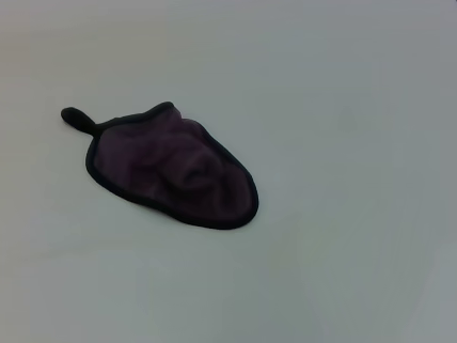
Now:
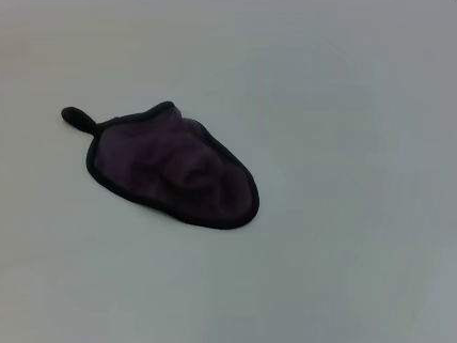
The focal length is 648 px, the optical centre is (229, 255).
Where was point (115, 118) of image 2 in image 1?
[115, 118]
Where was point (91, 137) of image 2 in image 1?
[90, 137]
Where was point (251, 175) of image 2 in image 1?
[250, 176]
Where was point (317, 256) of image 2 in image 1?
[316, 257]
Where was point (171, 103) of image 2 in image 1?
[170, 103]
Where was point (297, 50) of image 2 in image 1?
[296, 51]
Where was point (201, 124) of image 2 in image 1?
[200, 124]
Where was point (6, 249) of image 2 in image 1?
[6, 249]
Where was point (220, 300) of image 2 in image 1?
[219, 300]
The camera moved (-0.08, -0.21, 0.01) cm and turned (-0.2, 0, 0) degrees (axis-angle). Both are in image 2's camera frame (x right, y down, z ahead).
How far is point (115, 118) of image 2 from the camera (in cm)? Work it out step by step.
Same point in image 1: (115, 118)
Lens distortion: small
Corrected for the turn = (115, 118) rotated by (0.2, 0, 0) degrees = (115, 116)
Shift in y = 116 - 118 = -2 px, too small to triangulate
Depth ≈ 64.2 cm
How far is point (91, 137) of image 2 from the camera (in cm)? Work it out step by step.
Same point in image 1: (90, 137)
Lens distortion: small
Corrected for the turn = (90, 137) rotated by (0.2, 0, 0) degrees = (90, 135)
Shift in y = 135 - 137 = -2 px, too small to triangulate
Depth ≈ 63.7 cm
